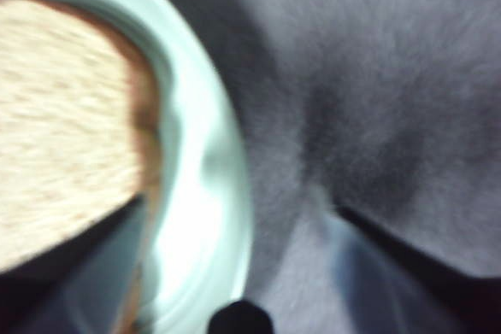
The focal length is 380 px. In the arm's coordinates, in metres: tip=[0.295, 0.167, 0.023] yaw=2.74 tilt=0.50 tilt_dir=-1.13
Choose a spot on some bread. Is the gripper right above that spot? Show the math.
Bread: pixel (40, 121)
Spot straight below the gripper: (242, 197)
Gap right in the picture ≈ -0.081 m
Gap up in the picture ≈ 0.027 m
Picture right, in the arm's axes = (cos(yaw), sin(yaw)) = (cos(2.74), sin(2.74)) = (-0.920, 0.391)
Picture up, in the arm's axes = (-sin(yaw), cos(yaw)) = (-0.391, -0.920)
Move = gap right * picture right + gap up * picture up = -0.081 * (-0.920, 0.391) + 0.027 * (-0.391, -0.920) = (0.064, -0.057) m
Goal = tip + move = (0.295, 0.167) + (0.064, -0.057) = (0.359, 0.110) m
Distance to move = sqrt(0.064^2 + (-0.057)^2) = 0.086 m
Lined up (within 0.02 m)? 0.086 >= 0.02, so no
